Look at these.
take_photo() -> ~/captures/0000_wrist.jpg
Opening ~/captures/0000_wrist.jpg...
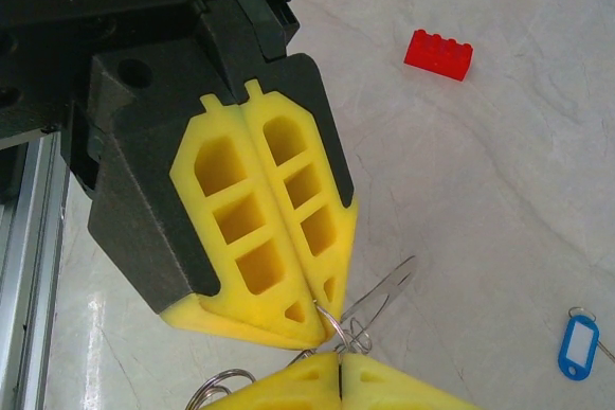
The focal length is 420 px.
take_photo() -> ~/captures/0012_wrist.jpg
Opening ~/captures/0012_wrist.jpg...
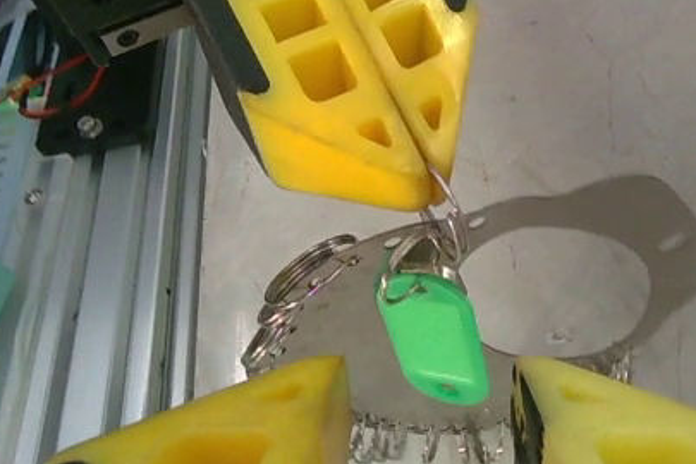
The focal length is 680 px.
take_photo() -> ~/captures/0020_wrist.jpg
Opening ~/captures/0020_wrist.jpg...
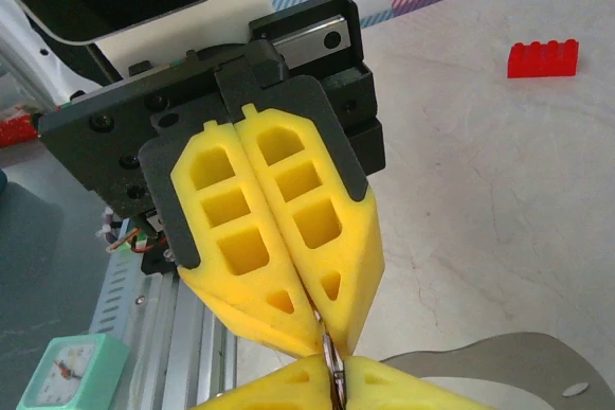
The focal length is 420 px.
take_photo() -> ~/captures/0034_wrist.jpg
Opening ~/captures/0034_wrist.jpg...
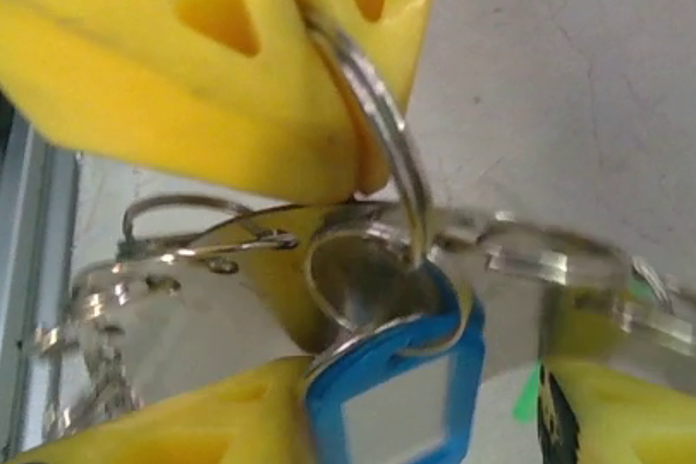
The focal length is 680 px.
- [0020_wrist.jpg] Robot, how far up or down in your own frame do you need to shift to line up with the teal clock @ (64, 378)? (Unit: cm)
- 18 cm down.
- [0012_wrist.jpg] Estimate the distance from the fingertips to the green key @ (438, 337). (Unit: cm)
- 4 cm.
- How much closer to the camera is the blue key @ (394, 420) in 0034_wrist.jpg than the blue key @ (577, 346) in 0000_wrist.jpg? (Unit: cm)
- 20 cm.
